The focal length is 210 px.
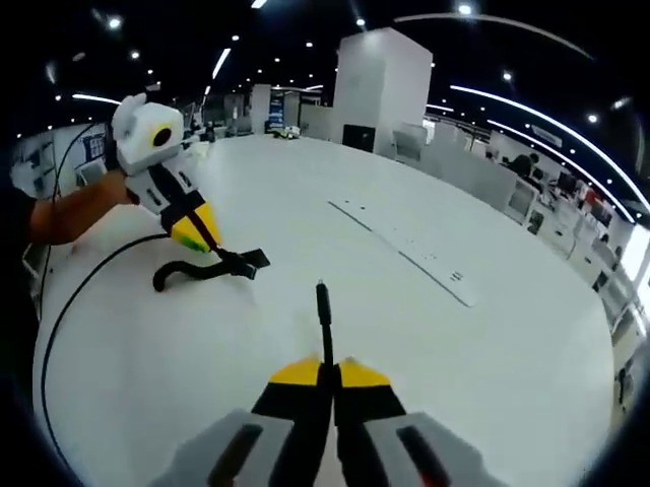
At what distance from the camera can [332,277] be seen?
226 mm

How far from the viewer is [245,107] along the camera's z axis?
187.92 inches

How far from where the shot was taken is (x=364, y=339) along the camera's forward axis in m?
0.168

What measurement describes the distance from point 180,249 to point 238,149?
838 millimetres

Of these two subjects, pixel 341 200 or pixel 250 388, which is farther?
pixel 341 200

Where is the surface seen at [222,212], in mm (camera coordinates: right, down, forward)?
(-177, -75, 323)

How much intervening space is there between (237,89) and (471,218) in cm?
676.5

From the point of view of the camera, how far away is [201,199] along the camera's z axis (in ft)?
0.670

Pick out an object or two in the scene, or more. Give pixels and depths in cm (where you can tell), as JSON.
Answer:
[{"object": "white pillar", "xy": [376, 86], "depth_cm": 206.6}, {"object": "short cable bend", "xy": [177, 268]}, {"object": "power strip", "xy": [407, 249], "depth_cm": 28.8}]

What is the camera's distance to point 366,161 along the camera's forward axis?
793mm

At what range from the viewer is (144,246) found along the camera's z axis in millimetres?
228

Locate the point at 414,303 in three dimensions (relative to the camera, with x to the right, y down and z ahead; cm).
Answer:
(8.9, 4.9, 20.5)

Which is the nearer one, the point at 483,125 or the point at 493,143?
the point at 483,125

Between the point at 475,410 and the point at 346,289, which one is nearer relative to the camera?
the point at 475,410

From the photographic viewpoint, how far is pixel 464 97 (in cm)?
355.8

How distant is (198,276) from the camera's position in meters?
0.195

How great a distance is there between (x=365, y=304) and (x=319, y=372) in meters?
0.113

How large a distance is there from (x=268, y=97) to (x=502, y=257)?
7.048 metres
